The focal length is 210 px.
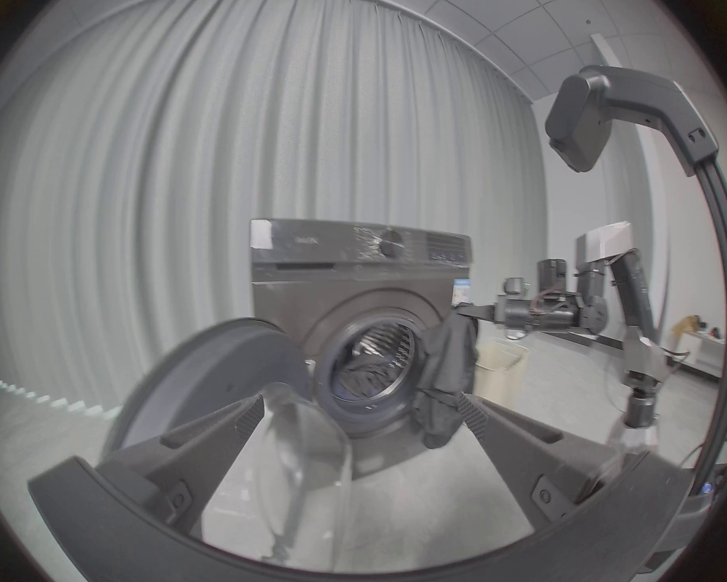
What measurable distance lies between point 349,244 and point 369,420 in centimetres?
50.1

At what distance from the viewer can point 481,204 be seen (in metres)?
1.335

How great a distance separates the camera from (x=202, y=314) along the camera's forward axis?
30.29 inches

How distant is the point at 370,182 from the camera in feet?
3.259

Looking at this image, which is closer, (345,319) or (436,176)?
(345,319)

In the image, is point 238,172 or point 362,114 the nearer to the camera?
point 238,172

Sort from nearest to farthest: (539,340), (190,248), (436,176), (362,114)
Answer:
(190,248) → (362,114) → (436,176) → (539,340)

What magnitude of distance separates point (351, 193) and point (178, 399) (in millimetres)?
1017

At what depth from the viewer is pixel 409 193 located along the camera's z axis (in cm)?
108.6

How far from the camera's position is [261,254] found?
363 millimetres

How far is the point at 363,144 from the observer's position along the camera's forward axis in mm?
942

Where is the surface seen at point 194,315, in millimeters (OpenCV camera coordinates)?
(-748, 108, 754)

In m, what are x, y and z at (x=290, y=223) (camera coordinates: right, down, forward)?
(-0.143, -0.133, 0.386)

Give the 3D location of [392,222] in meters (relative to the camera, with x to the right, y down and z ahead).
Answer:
(0.162, -0.384, 1.127)

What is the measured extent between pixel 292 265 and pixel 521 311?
44.5cm

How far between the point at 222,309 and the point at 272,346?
0.759 meters

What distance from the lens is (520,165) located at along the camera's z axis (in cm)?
152.1

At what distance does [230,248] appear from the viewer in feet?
2.585

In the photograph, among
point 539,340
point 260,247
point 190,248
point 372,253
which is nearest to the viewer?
point 260,247

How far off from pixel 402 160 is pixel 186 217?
3.653 feet

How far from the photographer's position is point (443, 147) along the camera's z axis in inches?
44.51

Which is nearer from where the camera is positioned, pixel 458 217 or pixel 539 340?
pixel 458 217

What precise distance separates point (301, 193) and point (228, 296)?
56.4cm
